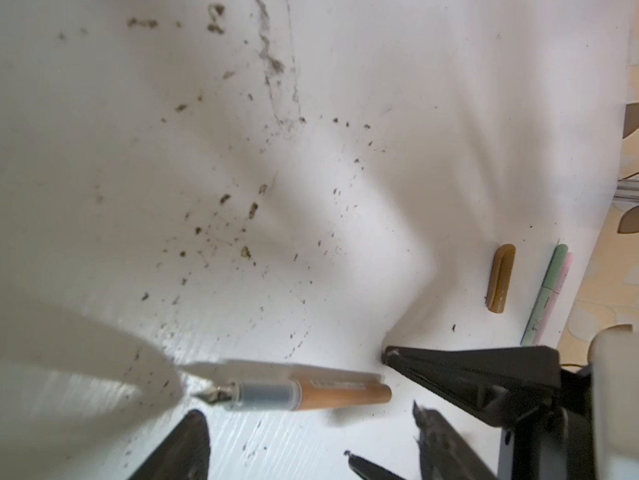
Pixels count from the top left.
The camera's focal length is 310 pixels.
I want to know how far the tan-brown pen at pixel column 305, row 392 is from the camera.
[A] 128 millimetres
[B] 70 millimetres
A
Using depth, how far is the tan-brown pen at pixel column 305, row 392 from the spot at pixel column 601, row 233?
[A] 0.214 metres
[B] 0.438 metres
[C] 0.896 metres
C
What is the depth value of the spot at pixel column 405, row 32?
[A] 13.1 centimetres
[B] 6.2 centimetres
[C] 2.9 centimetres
A
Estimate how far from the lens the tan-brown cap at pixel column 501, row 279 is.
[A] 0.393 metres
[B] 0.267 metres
B
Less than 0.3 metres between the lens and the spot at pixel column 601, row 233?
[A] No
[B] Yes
A
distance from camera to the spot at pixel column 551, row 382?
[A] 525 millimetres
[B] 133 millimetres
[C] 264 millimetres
B
